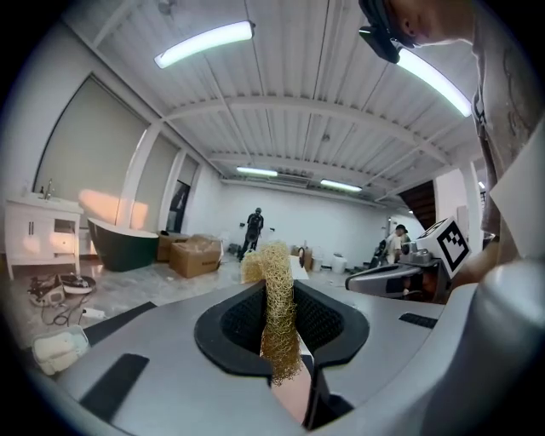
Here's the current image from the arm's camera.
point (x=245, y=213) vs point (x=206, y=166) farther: Point (x=245, y=213)
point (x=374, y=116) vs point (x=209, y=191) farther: Point (x=209, y=191)
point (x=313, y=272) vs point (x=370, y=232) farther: Point (x=370, y=232)
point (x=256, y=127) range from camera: 2.28m
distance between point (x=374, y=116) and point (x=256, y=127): 2.12m
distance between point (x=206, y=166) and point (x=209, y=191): 0.85m
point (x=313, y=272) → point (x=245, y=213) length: 3.10m
